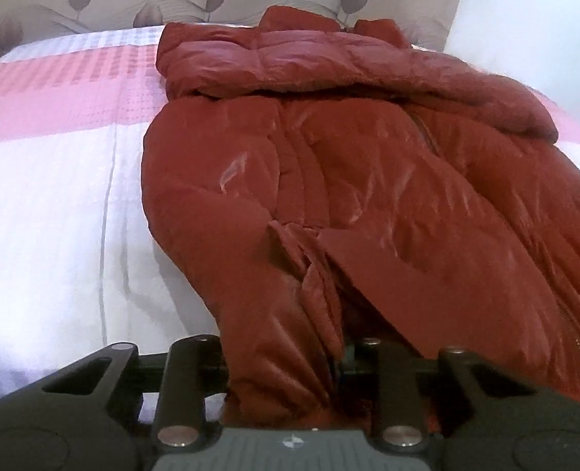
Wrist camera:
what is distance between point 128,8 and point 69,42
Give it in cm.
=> Roughly 12.2cm
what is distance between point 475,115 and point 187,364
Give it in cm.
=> Roughly 38.0cm
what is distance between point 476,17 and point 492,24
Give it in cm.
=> Roughly 4.6cm
